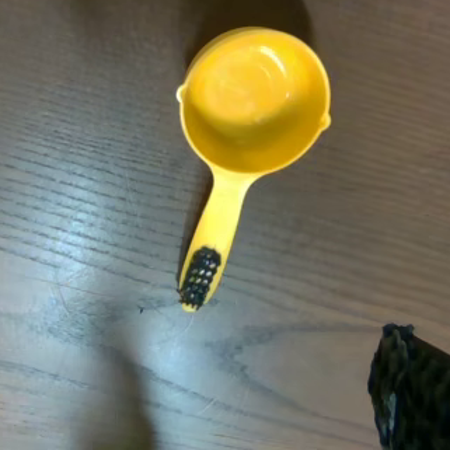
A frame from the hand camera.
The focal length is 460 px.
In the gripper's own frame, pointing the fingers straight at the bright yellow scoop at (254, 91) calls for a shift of 44 millimetres to the right and 22 millimetres up.
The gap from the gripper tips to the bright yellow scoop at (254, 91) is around 158 millimetres.
